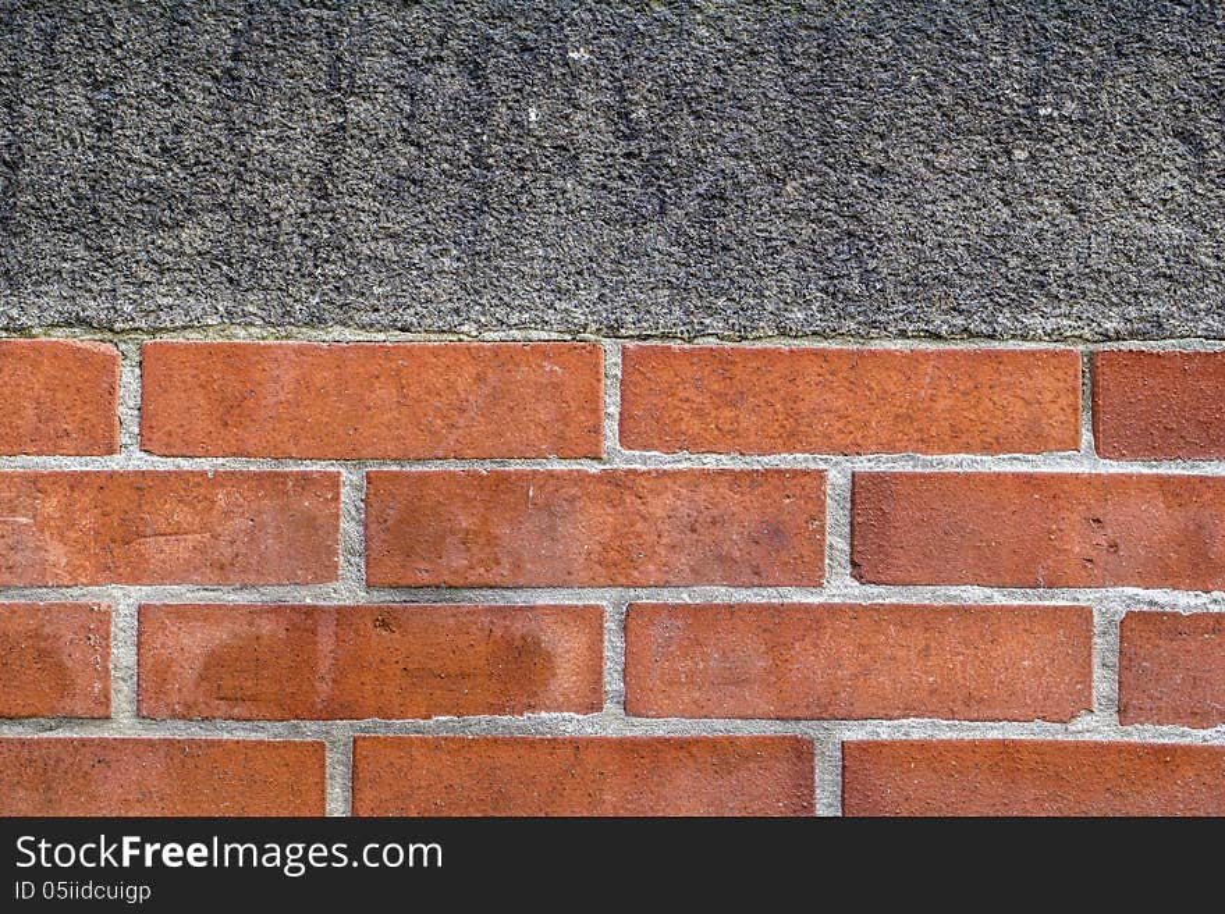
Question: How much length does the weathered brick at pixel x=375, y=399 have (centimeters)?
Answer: 22.1 cm

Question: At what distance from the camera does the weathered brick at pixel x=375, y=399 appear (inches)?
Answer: 22.8 in

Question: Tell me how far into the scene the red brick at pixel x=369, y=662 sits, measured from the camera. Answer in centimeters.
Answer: 58.2 cm

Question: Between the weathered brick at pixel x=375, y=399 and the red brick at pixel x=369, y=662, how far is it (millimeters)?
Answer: 128 mm

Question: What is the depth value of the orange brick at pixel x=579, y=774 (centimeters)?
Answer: 58.5 cm

